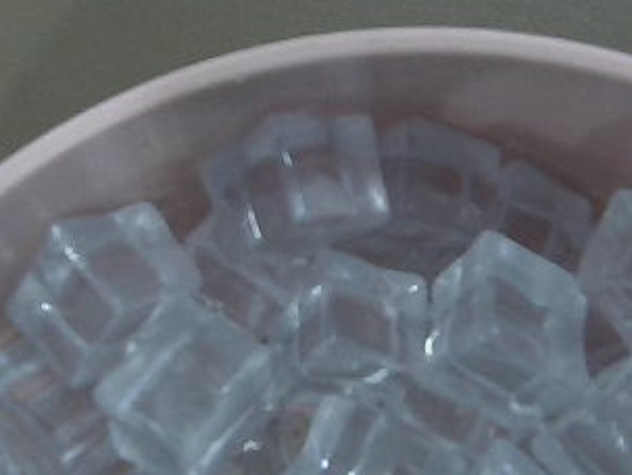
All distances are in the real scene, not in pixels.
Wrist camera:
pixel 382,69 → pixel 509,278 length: 1.9 inches.
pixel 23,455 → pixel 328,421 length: 2.1 inches.
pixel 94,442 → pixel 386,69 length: 3.2 inches.
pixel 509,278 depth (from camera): 6.6 inches.
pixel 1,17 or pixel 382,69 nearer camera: Pixel 382,69.
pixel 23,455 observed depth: 6.7 inches.
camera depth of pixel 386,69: 5.5 inches.
